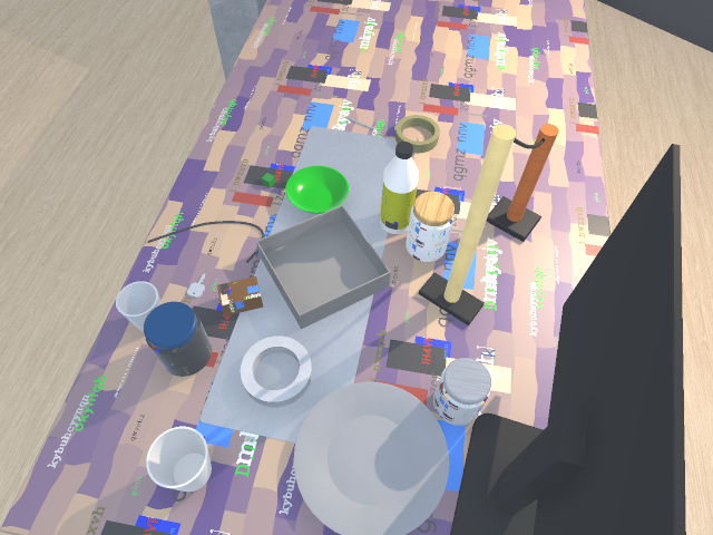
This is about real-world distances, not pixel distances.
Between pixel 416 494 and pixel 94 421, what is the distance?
507 mm

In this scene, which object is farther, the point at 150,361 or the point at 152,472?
the point at 150,361

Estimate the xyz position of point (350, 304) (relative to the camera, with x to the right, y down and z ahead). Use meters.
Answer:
(-0.011, 0.067, 0.955)

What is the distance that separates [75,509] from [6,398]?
3.601ft

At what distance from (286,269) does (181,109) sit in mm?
1692

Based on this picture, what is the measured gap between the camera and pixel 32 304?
5.952ft

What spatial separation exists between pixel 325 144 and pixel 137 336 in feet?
1.861

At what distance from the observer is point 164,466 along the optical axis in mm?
762

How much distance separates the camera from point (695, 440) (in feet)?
5.232

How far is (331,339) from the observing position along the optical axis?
0.918 meters

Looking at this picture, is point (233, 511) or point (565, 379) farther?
point (233, 511)

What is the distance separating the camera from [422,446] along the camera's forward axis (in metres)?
0.810

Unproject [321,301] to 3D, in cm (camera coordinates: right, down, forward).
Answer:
(-6.3, 6.1, 95.7)

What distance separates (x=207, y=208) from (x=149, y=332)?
354 mm

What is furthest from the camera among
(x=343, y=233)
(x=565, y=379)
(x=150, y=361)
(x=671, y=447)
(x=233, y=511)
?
(x=343, y=233)

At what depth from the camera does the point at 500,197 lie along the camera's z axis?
1.109 meters

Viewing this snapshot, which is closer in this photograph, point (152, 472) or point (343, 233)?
point (152, 472)

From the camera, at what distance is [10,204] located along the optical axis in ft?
6.759

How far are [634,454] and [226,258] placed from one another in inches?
30.11

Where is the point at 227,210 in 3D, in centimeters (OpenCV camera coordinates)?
(-26.0, -11.6, 107.7)

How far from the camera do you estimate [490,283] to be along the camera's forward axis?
0.989m

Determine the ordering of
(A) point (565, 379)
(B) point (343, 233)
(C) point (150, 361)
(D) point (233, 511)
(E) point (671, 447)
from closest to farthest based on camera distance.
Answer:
(E) point (671, 447) < (A) point (565, 379) < (D) point (233, 511) < (C) point (150, 361) < (B) point (343, 233)

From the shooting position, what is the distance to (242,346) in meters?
0.908
